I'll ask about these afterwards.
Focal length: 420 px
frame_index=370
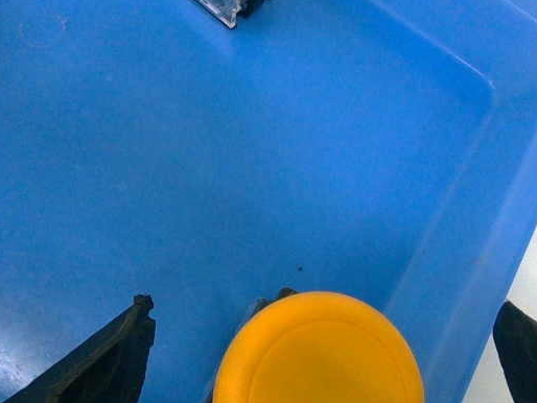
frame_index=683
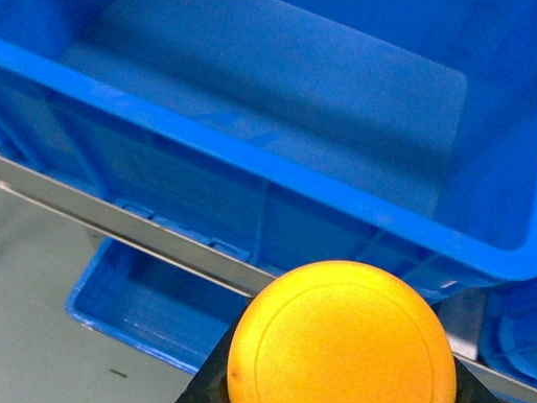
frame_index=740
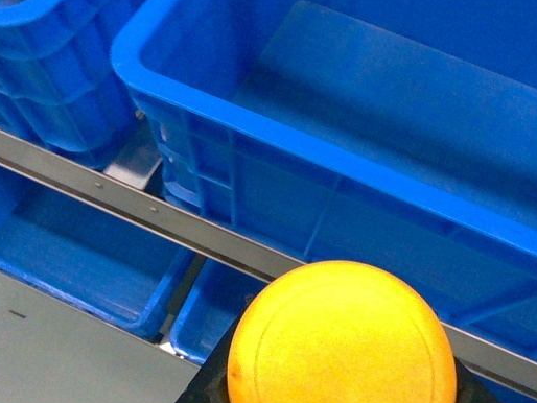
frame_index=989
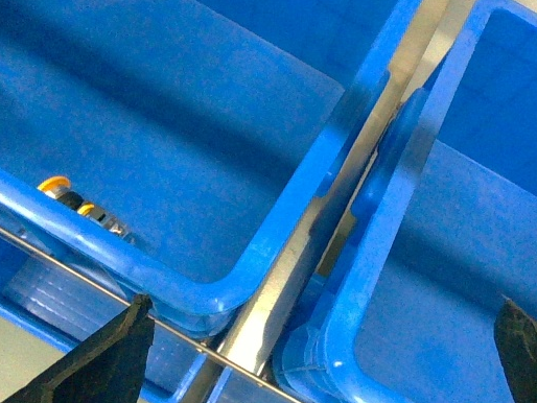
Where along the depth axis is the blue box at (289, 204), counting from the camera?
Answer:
21.2 centimetres
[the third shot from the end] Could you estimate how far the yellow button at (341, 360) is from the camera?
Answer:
6.5 centimetres
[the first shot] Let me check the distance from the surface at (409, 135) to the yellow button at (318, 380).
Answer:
13.2 centimetres
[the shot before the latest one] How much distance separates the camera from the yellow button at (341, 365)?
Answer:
6.4 centimetres
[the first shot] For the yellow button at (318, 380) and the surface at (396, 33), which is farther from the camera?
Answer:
the surface at (396, 33)
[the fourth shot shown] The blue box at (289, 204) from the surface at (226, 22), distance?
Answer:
32.7 centimetres
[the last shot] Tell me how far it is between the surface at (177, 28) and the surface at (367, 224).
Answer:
33.2 centimetres
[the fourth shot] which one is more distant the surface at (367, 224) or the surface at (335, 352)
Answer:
the surface at (367, 224)
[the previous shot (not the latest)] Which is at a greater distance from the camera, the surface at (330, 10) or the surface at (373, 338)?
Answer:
the surface at (330, 10)
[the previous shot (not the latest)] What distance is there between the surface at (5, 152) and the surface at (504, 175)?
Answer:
49.2 centimetres
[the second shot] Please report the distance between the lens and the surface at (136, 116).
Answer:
20.7 centimetres
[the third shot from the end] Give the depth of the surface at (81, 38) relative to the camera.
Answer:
44.1 centimetres
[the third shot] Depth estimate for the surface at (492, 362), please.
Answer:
33.3 centimetres
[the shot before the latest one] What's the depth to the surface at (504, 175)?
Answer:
43.0 centimetres
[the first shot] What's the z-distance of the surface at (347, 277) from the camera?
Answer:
15.1 centimetres
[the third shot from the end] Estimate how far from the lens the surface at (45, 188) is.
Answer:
36.6 centimetres
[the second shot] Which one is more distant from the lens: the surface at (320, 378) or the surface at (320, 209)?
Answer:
the surface at (320, 209)
